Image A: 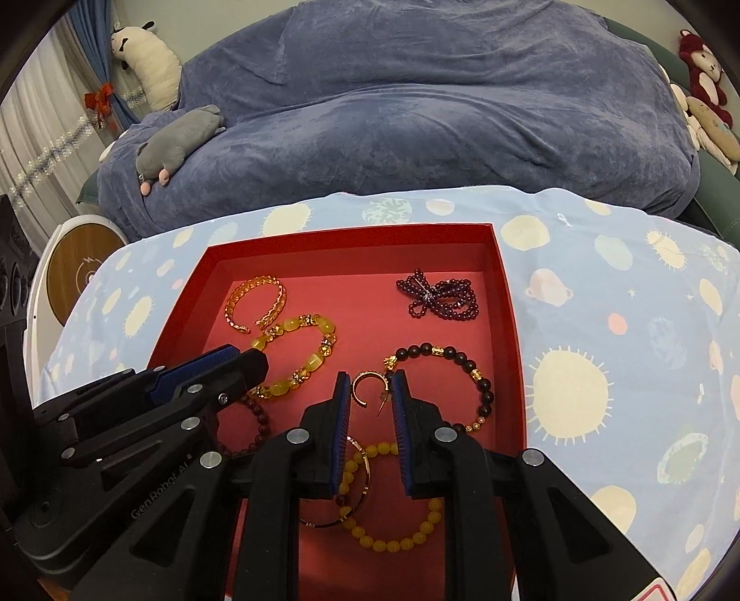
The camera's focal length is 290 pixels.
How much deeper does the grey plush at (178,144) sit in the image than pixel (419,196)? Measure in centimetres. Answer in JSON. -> {"estimate_cm": 45.1}
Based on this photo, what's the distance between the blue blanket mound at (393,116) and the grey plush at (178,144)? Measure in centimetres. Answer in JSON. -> {"estimate_cm": 78.8}
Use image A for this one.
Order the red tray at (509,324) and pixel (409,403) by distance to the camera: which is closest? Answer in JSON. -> {"estimate": "pixel (409,403)"}
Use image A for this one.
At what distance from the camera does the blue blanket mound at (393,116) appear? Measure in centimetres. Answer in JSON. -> {"estimate_cm": 59.5}
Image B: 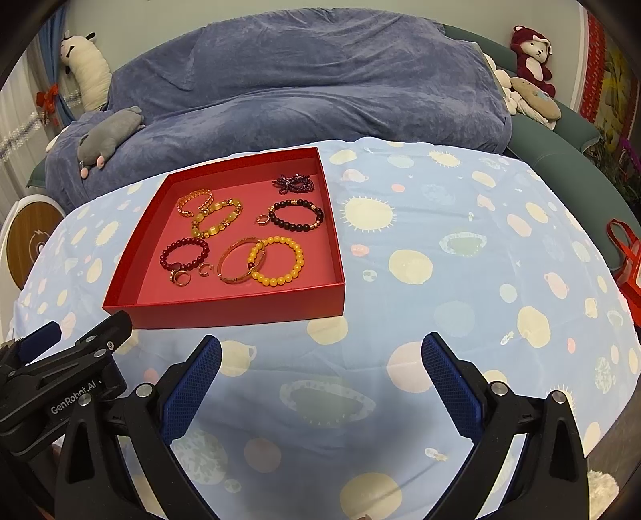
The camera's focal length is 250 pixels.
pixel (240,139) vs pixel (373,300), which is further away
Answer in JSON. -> {"estimate": "pixel (240,139)"}
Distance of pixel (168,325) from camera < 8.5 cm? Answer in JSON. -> {"estimate": false}
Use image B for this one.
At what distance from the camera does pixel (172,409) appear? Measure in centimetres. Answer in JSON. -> {"estimate_cm": 5.6}
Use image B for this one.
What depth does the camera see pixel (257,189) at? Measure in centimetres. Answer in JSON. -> {"estimate_cm": 34.6}
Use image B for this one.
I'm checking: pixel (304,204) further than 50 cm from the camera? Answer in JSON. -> {"estimate": false}
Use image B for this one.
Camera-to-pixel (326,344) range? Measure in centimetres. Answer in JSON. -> {"estimate_cm": 20.2}
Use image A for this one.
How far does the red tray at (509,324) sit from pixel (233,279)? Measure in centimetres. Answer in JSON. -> {"estimate_cm": 24.4}
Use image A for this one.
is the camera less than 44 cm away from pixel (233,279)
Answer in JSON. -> {"estimate": true}
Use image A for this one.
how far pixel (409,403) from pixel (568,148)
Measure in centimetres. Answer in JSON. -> {"estimate_cm": 76.1}
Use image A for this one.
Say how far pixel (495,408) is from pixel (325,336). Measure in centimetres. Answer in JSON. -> {"estimate_cm": 12.3}
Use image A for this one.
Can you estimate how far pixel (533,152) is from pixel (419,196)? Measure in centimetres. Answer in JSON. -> {"estimate_cm": 50.3}
